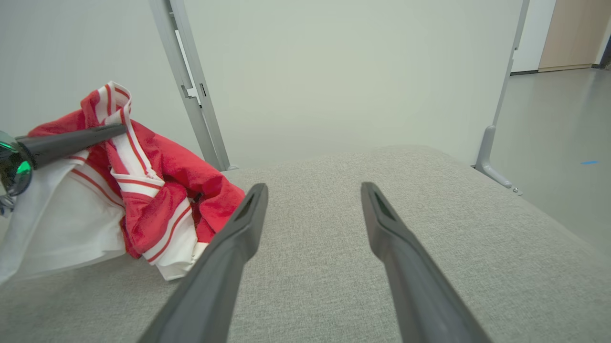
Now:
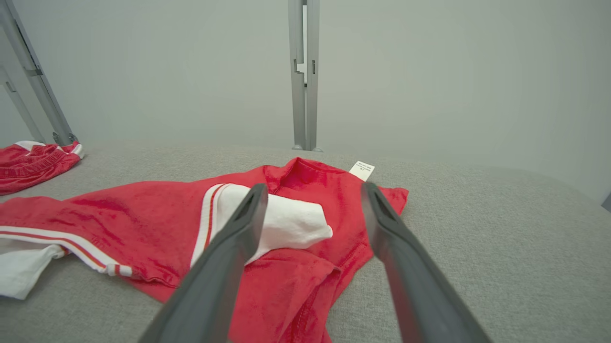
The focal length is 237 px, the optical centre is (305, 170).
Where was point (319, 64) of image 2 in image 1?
[208, 86]
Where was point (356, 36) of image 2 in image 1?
[236, 55]
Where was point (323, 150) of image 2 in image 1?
[238, 166]
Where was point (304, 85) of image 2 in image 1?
[200, 107]
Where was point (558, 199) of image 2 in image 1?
[418, 162]
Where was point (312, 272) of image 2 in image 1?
hidden
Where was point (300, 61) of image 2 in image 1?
[189, 86]
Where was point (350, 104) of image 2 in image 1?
[249, 117]
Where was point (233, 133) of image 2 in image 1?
hidden
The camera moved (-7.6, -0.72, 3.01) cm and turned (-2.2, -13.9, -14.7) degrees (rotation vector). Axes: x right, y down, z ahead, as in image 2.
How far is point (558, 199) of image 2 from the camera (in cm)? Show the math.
Match in image 1: (418, 162)
Lens distortion: too large to triangulate
Depth ≈ 32.7 cm
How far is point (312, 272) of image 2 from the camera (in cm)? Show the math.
Match in image 1: hidden, so can't triangulate
Depth ≈ 17.4 cm
